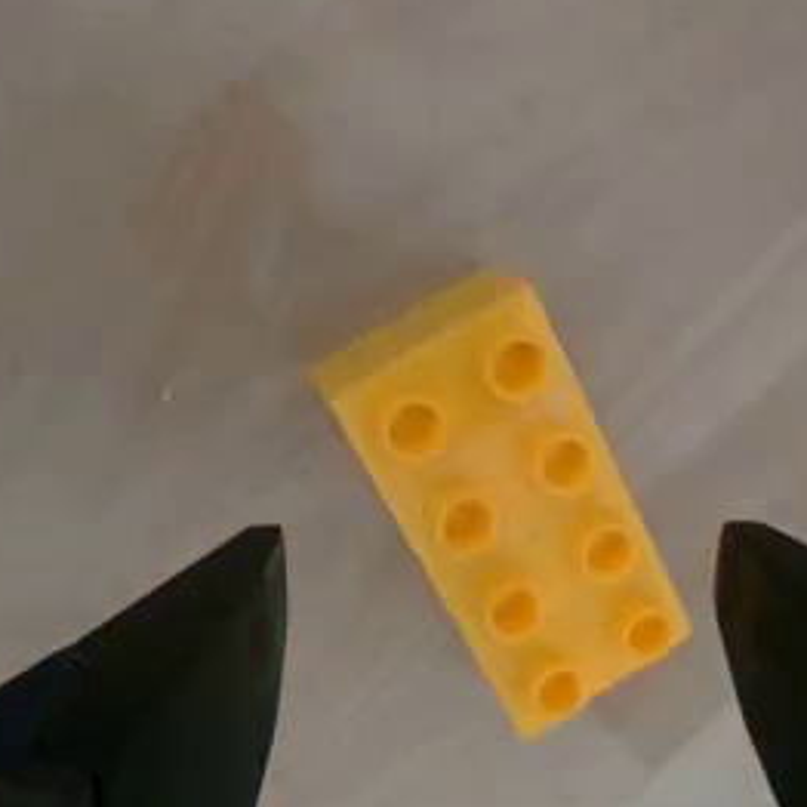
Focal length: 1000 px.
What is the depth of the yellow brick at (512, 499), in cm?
14.0
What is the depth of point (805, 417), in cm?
17.4
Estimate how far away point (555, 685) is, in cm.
14.8
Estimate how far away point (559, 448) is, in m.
0.14
